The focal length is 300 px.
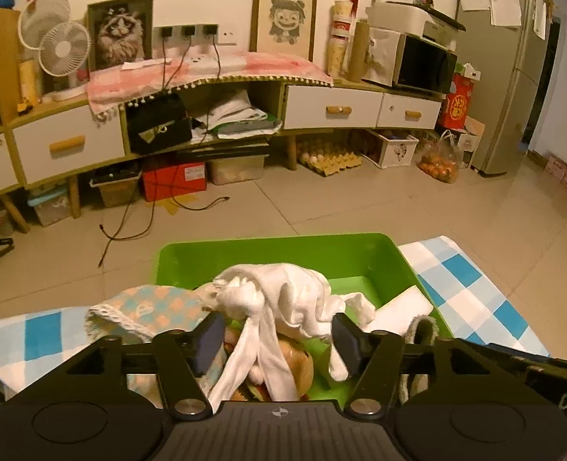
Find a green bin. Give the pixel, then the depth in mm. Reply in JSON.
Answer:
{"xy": [265, 254], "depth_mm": 299}

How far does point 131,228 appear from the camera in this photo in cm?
84.1

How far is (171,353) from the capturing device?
8.3 centimetres

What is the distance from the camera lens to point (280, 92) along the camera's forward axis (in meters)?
0.937

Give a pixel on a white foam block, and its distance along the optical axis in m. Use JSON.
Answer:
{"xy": [402, 308], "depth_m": 0.224}

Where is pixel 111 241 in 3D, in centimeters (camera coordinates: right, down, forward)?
(-51.5, 2.6, 78.9)

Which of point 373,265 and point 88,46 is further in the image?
point 88,46

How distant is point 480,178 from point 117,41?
6.432 feet

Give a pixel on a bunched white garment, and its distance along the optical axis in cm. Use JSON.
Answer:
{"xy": [280, 296], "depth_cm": 17.3}

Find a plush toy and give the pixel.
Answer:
(292, 370)

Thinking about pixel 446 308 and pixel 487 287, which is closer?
pixel 446 308

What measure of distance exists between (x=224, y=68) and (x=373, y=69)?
0.676 meters

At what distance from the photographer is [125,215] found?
886mm

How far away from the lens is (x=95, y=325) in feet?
0.478

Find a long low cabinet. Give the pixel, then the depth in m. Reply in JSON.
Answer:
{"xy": [201, 113], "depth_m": 0.933}

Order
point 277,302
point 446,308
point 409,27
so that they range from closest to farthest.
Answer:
point 277,302, point 446,308, point 409,27

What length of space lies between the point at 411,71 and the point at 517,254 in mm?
898

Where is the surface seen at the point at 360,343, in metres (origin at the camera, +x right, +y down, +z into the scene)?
(0.028, 0.041, 0.100)

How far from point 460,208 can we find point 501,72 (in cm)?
94.2

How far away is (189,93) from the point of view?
925 mm

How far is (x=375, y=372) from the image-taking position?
73 millimetres

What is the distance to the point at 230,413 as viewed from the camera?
0.181 feet
